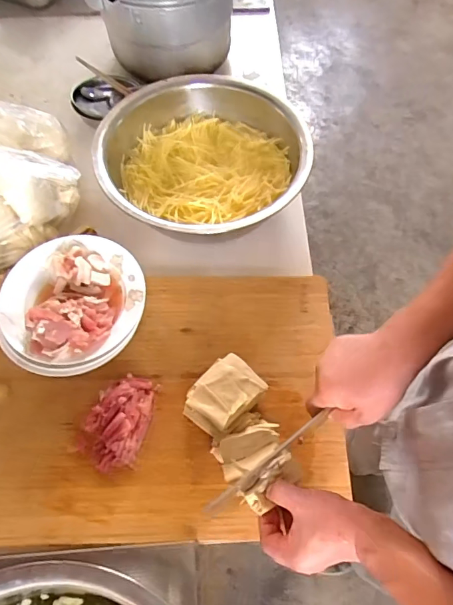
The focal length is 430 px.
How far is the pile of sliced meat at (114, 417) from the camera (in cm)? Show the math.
Endpoints: (133, 375), (100, 470)
Physical size ≈ 13.4 cm
Apparent size = sqrt((133 - 100)^2 + (470 - 375)^2) = 101 px
Distance = focal length * physical size / apparent size = 430 * 13.4 / 101 = 57.0 cm
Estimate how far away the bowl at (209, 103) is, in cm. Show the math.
Endpoints: (91, 151), (314, 151)
Physical size ≈ 39.0 cm
Apparent size = 314 - 91 = 223 px
Distance = focal length * physical size / apparent size = 430 * 39.0 / 223 = 75.2 cm
